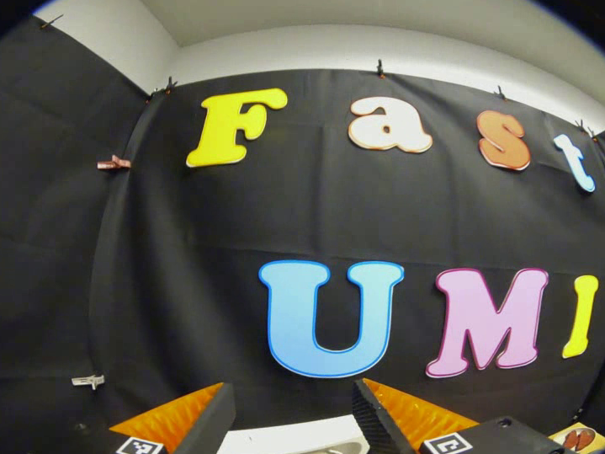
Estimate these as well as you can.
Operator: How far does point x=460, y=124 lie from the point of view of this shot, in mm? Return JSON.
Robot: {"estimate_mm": 669}
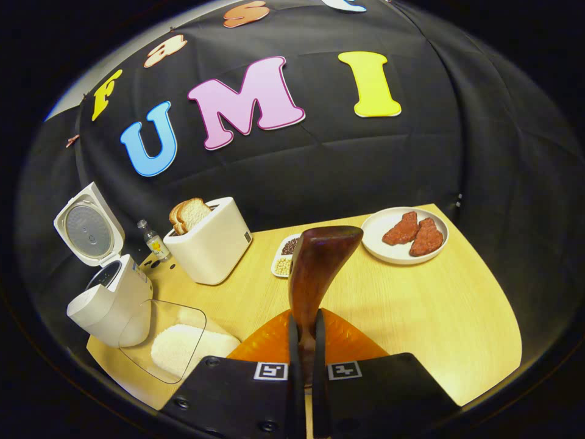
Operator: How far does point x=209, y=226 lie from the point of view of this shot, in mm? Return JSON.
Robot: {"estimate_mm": 431}
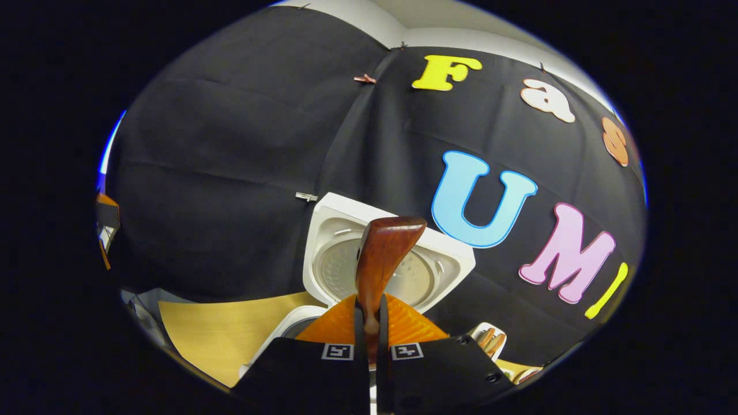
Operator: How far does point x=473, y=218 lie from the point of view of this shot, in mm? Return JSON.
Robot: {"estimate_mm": 540}
